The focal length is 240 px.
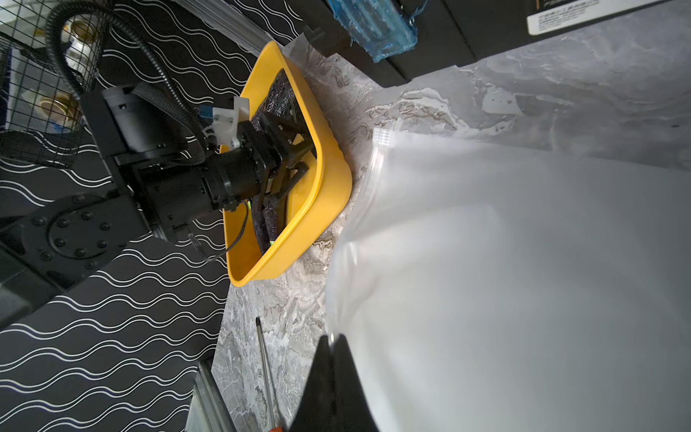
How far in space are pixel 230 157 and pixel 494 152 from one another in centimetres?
26.7

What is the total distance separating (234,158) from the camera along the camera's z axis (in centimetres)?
28.4

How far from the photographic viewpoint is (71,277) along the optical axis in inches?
7.93

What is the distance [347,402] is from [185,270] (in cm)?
57.4

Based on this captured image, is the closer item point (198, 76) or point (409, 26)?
point (409, 26)

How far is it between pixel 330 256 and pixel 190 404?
536mm

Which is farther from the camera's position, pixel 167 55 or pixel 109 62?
pixel 167 55

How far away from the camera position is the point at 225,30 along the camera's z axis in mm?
546

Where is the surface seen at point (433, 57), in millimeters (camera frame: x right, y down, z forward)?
(92, -135, 226)

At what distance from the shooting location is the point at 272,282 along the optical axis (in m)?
0.404

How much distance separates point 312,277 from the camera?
0.331m

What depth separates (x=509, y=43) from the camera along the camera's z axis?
0.194m

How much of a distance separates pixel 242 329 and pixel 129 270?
24.3 cm

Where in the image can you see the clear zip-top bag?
(505, 280)

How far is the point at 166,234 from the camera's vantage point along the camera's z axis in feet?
0.835

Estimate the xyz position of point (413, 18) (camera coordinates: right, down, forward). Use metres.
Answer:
(0.059, -0.134, 0.180)

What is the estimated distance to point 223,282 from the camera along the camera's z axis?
1.904ft
